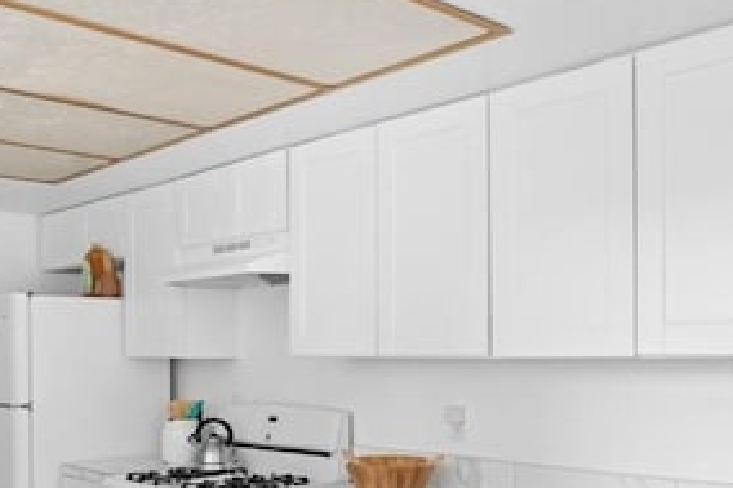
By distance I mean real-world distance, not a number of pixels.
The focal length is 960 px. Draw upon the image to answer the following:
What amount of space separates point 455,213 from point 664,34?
2.66 feet

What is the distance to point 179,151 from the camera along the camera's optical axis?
11.9 feet

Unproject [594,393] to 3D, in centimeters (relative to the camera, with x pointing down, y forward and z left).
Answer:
(46, 288, -69)

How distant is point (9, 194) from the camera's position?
14.7 ft

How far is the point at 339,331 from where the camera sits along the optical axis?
3.28 meters

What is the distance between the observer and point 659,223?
2.42 meters

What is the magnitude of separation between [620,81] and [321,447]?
6.23 feet

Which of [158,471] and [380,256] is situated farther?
[158,471]

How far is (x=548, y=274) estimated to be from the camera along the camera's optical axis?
2.66 m

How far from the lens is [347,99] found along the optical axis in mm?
2940

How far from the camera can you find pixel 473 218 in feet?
9.45

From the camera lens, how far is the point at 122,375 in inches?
173

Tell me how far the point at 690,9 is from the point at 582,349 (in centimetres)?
88

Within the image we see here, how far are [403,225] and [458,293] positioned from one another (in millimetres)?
313

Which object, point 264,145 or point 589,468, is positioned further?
point 264,145

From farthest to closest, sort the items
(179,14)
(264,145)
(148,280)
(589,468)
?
1. (148,280)
2. (264,145)
3. (589,468)
4. (179,14)

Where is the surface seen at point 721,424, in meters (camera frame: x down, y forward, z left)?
(0.49, 2.58, -0.96)

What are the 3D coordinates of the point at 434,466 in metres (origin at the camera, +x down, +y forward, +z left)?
(0.77, 3.28, -0.24)

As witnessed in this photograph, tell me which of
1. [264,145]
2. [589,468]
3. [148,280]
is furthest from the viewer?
[148,280]

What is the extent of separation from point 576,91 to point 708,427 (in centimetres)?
98

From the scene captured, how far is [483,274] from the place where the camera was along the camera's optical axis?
284cm

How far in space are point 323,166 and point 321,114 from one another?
30 cm
